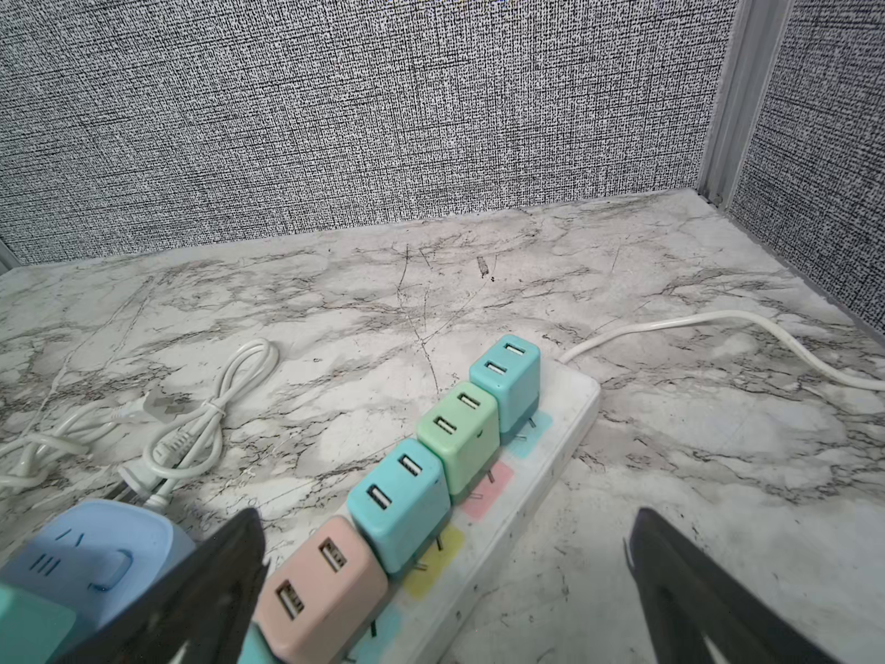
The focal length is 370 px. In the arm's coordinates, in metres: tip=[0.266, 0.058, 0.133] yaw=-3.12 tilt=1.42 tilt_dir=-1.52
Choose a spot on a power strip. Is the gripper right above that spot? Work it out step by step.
Power strip: pixel (563, 427)
Going straight down, the gripper lands: below the picture
Gap right in the picture ≈ 0.053 m
Gap up in the picture ≈ 0.103 m
Picture right, in the arm's axes = (cos(yaw), sin(yaw)) = (cos(-3.12), sin(-3.12)) = (-1.000, -0.022)
Picture up, in the arm's axes = (-sin(yaw), cos(yaw)) = (0.022, -1.000)
Move = gap right × picture right + gap up × picture up = 0.053 × (-1.000, -0.022) + 0.103 × (0.022, -1.000) = (-0.051, -0.104) m
New position = tip + move = (0.266, 0.058) + (-0.051, -0.104) = (0.215, -0.046) m
Distance to move = √((-0.051)² + (-0.104)²) = 0.116 m
Lined up (within 0.02 m)? 0.116 ≥ 0.02, so no
